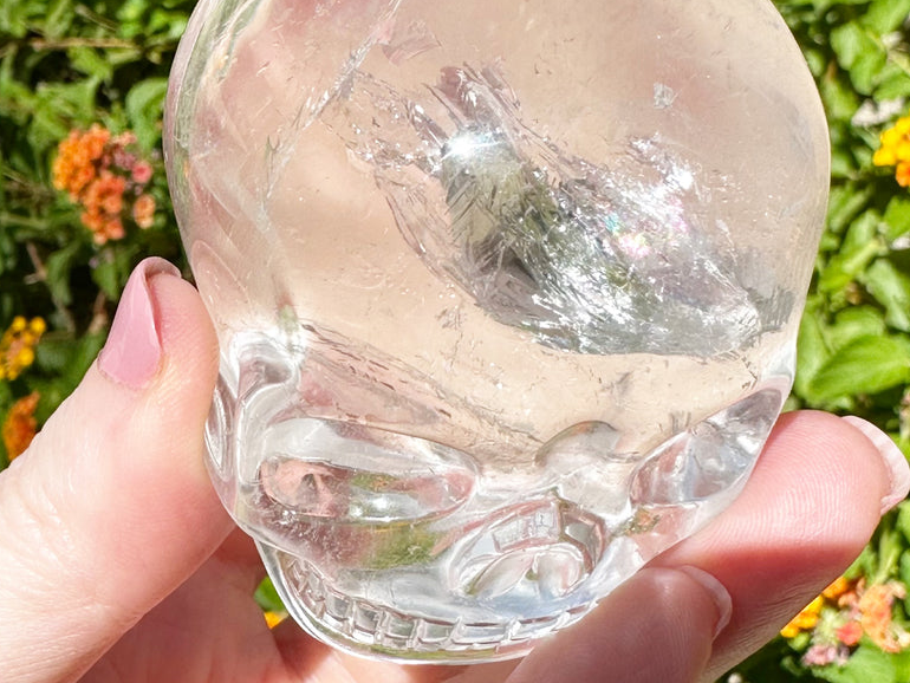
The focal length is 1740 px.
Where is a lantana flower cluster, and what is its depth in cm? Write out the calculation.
Pixel: (849, 620)
Endpoints: (785, 637), (904, 596)
Span in the image = sqrt((904 - 785)**2 + (637 - 596)**2) = 126 px
Real span ~ 3.0 cm
Depth = focal length * real span / span in the image = 1740 * 3.0 / 126 = 41.4 cm
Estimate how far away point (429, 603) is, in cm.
29.8
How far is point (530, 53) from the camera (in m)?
0.27
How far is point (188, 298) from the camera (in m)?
0.31
